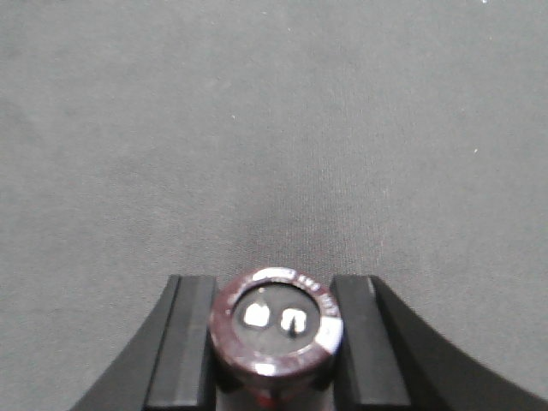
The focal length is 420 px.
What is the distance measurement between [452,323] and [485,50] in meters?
0.34

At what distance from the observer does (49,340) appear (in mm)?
310

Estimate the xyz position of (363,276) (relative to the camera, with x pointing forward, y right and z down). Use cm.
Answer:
(10.5, 2.2, 2.1)

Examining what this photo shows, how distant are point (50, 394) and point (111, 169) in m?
0.19

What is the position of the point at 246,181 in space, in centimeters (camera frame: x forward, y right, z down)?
(39.2, -2.5, -0.8)

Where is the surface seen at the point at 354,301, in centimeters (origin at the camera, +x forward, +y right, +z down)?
(9.6, 1.8, 2.5)

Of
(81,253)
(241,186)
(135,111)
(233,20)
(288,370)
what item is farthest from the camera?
(233,20)

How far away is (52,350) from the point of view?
30.6 cm

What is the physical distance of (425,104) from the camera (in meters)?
0.45

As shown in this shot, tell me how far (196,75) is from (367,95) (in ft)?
0.62

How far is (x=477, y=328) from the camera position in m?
0.32

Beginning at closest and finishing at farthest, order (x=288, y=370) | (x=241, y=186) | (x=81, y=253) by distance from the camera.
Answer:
(x=288, y=370)
(x=81, y=253)
(x=241, y=186)

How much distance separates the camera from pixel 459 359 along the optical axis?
0.07 m

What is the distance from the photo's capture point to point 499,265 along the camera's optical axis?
1.153 ft

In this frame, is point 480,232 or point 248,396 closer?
point 248,396

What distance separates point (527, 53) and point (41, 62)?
55.7 cm

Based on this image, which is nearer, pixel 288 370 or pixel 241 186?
pixel 288 370

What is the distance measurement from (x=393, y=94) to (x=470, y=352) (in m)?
0.27

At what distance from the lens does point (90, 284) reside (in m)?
0.33

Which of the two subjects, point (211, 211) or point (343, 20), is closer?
point (211, 211)

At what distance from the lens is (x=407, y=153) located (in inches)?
16.32

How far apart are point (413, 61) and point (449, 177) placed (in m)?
0.16

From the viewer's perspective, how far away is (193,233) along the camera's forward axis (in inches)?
14.26
